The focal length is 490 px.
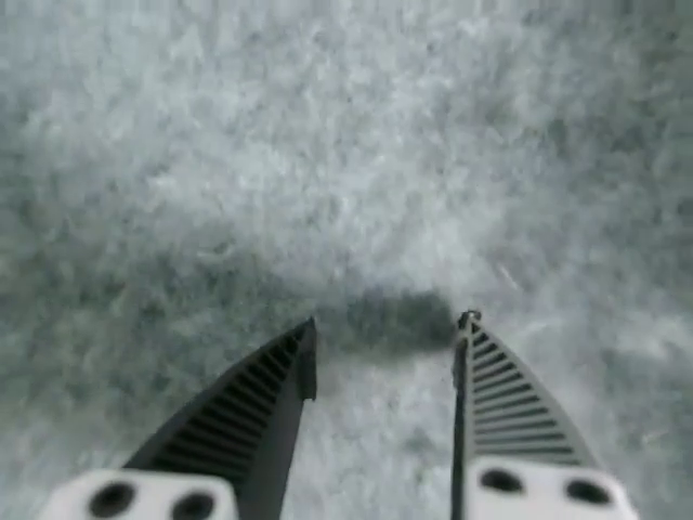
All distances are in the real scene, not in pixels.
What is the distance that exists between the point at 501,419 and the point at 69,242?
0.107 metres

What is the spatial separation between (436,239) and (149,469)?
0.271 feet

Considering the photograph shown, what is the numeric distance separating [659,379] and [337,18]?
12.7cm

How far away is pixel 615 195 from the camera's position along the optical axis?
0.427ft

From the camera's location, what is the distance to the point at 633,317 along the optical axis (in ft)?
0.423

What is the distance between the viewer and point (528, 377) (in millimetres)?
100

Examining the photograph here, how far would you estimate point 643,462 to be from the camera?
0.128 meters

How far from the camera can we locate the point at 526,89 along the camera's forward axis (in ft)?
0.426

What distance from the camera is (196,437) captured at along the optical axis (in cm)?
8.7

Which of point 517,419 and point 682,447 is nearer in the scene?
point 517,419

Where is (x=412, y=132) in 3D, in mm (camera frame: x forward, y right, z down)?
(127, 17, -33)

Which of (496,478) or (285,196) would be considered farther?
(285,196)

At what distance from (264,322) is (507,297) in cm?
6.3

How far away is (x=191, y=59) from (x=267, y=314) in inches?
2.67

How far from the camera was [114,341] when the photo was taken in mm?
121

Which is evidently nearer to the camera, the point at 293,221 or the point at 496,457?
the point at 496,457

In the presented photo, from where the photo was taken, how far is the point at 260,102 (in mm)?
125

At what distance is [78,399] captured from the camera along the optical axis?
120mm

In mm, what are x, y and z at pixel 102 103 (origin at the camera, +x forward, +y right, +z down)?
(123, -61, -39)

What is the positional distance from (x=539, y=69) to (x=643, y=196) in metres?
0.044

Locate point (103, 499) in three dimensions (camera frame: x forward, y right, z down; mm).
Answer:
(72, -36, 35)
